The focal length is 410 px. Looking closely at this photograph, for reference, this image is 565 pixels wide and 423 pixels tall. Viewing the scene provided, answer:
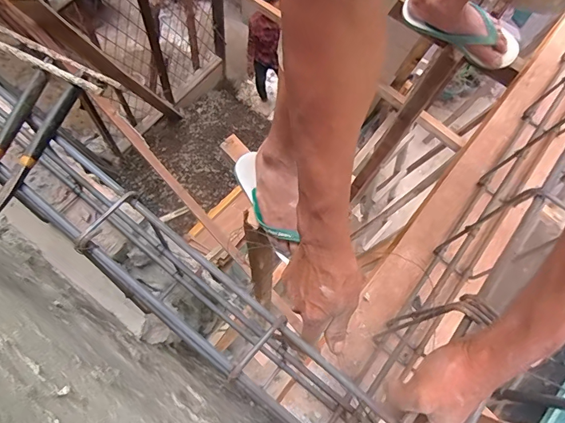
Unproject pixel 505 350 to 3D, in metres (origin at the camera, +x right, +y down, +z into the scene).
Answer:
(0.182, 0.114, 0.343)

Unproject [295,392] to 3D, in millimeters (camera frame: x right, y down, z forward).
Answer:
(19, 266, 596)

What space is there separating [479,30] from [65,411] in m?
0.996

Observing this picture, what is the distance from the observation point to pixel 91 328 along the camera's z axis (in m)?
0.508

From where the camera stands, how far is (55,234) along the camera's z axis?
625mm

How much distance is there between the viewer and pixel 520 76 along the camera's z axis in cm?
85.8

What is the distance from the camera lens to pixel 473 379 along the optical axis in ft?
1.162

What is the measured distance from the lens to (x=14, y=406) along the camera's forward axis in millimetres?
203

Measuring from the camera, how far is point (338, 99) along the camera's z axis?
1.159 ft

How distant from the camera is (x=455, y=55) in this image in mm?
928

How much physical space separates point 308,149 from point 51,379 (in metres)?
0.275

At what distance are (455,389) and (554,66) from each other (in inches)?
29.89

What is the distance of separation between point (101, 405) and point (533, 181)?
75.4 cm

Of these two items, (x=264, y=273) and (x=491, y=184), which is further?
(x=264, y=273)

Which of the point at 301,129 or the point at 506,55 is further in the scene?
the point at 506,55

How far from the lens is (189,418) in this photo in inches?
18.95

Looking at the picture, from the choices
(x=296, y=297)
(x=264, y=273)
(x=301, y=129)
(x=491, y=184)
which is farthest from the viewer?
(x=264, y=273)

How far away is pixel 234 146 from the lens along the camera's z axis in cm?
80.0

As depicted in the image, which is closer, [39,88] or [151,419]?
[151,419]

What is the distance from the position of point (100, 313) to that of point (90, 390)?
27.4 cm

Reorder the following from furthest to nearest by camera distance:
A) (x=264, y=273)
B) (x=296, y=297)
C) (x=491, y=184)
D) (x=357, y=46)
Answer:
(x=264, y=273) > (x=491, y=184) > (x=296, y=297) > (x=357, y=46)

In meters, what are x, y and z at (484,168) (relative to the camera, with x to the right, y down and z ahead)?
(0.359, -0.076, 0.753)

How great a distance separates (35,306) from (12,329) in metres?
0.138
